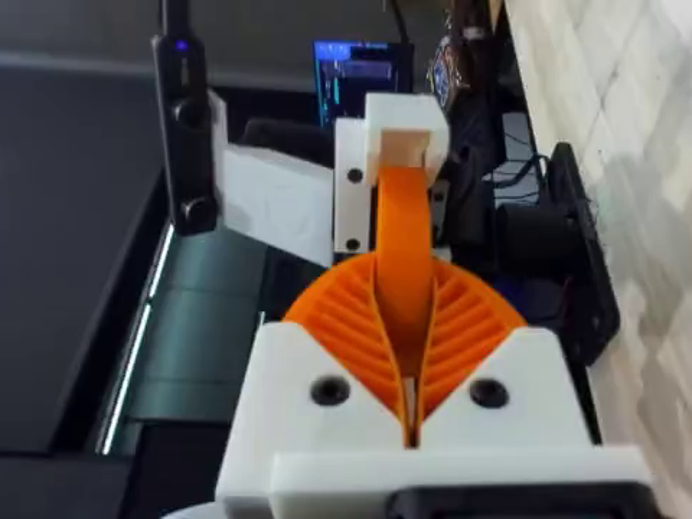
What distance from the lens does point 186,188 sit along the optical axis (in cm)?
32.7

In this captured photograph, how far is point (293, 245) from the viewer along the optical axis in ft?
1.069

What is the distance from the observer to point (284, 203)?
320mm

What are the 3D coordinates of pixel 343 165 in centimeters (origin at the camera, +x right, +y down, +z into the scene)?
(-0.1, -4.8, 27.1)

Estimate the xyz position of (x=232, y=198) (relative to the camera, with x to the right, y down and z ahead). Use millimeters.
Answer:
(-68, -38, 330)

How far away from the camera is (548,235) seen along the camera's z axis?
0.412 m

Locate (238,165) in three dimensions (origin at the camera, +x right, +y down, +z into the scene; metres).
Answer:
(-0.064, -0.057, 0.323)

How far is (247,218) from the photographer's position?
0.331 metres

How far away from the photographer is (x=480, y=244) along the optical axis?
0.406 meters

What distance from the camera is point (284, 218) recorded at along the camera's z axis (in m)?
0.322

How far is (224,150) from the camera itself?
12.78 inches

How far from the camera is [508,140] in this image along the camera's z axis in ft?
3.113
